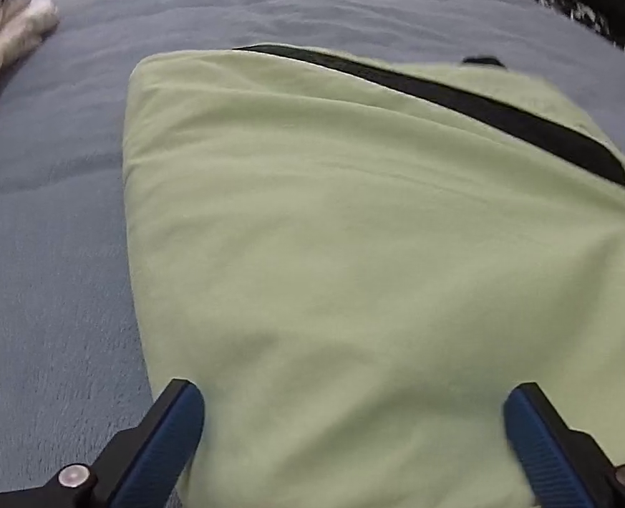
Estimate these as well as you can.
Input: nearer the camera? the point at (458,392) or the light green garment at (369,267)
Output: the point at (458,392)
